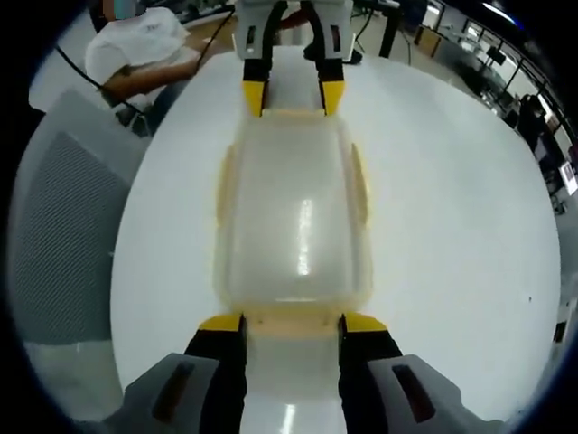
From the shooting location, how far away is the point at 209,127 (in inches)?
7.08

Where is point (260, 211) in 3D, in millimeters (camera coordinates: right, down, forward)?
(-24, -9, 146)

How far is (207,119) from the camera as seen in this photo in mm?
185

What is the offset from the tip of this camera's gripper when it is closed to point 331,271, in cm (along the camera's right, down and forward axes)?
(1.7, -2.1, 0.3)

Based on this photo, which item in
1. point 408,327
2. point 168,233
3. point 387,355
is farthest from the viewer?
point 168,233

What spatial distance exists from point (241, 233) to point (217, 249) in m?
0.023

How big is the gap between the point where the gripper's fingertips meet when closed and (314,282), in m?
0.015

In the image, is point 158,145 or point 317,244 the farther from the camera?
point 158,145

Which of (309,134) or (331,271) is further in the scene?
(309,134)

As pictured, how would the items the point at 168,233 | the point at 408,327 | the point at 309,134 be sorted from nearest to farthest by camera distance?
1. the point at 408,327
2. the point at 168,233
3. the point at 309,134

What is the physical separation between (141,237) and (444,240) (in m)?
0.285

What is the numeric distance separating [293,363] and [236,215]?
12.0 centimetres

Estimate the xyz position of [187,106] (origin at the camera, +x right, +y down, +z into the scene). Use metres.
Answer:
(-0.144, -0.161, 0.199)

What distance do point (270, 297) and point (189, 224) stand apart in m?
0.089

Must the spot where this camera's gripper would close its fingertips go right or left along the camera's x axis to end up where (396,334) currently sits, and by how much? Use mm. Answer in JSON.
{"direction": "right", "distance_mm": 70}

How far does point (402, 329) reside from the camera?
0.114 meters

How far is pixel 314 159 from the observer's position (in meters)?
0.161

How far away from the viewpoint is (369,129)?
0.176m

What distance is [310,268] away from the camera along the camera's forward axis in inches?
5.18

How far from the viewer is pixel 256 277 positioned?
5.12 inches

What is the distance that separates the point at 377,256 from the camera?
13.4cm

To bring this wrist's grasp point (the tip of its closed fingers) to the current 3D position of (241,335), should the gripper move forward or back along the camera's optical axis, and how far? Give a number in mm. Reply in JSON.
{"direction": "back", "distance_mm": 48}

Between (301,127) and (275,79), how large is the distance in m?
0.114

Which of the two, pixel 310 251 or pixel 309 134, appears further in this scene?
pixel 309 134

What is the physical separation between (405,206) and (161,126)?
0.990 feet

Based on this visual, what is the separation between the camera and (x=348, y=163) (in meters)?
0.160

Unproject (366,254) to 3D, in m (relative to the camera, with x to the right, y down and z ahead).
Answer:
(0.055, 0.024, 0.134)
